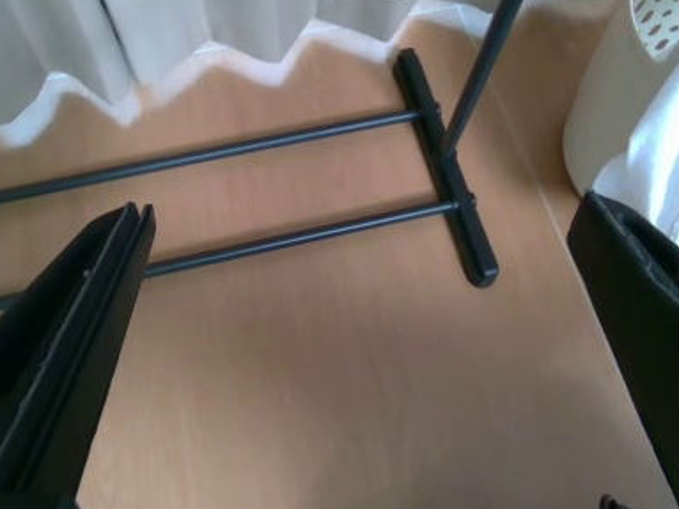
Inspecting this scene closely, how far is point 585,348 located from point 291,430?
40.1cm

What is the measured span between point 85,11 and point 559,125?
2.325 ft

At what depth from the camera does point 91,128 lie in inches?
34.46

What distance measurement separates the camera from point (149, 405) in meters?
0.725

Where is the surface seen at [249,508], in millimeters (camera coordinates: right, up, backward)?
(-108, -300, -684)

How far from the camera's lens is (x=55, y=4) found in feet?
2.288

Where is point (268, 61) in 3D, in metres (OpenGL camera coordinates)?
(-0.116, 0.313, -0.920)

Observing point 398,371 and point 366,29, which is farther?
point 366,29

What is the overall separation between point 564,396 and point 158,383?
1.708 ft

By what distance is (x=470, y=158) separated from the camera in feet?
2.917

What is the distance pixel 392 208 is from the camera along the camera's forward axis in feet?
2.770

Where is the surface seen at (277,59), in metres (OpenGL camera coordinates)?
(-0.102, 0.316, -0.922)

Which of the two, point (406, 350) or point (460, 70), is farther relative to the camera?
point (460, 70)

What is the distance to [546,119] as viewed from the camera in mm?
925

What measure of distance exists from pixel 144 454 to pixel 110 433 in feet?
0.169

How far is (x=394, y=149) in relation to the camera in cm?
88.3

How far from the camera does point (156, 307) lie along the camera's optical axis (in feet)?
2.537

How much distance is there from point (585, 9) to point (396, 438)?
80.6 cm

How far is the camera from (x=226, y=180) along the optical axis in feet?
2.795

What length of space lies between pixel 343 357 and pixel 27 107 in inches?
23.75
